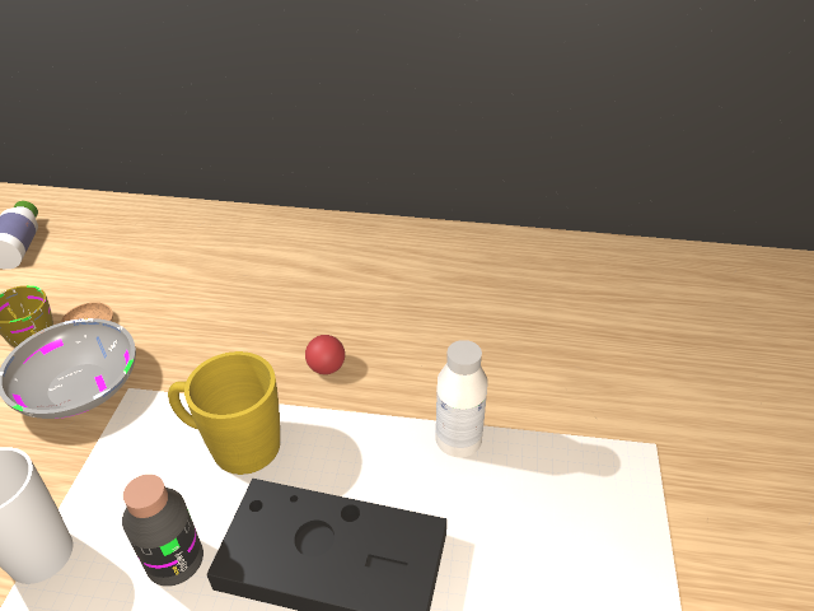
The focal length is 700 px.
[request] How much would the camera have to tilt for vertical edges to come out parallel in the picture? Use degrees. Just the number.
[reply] 42
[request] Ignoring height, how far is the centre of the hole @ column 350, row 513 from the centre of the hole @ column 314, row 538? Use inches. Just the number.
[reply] 1.4
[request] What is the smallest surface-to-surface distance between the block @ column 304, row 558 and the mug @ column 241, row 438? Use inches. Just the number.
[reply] 0.8
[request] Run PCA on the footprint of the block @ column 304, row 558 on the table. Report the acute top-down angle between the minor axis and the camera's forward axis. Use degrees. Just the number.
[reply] 14
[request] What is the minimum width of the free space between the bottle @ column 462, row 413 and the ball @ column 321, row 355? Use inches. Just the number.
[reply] 4.9
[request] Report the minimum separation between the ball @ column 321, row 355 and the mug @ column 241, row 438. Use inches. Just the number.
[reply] 2.7
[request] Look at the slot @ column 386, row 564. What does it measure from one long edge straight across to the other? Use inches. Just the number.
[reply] 0.4
